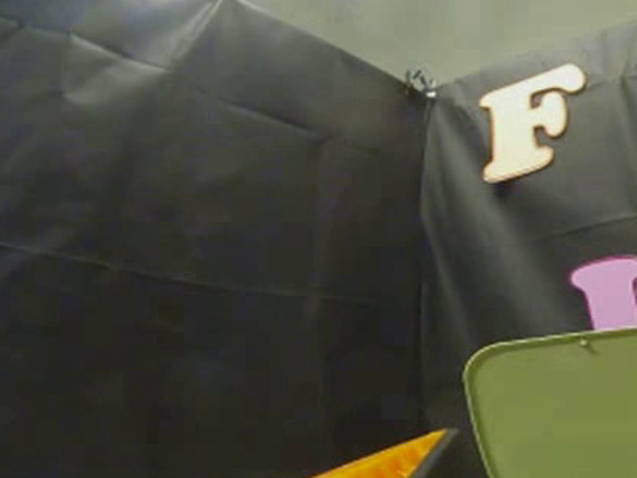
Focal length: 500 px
which is deeper point x=593, y=37 or point x=233, y=312 Answer: point x=593, y=37
Please tell me whether point x=552, y=329 or point x=583, y=387 is farther from the camera. Answer: point x=552, y=329
Length of the straight line joining point x=583, y=387 and point x=552, y=329? I need it in cm. Answer: 55
Depth reading at point x=244, y=218? I need it in cm. Answer: 83
How far is point x=244, y=218 to point x=329, y=296? I need it in cm. Answer: 22
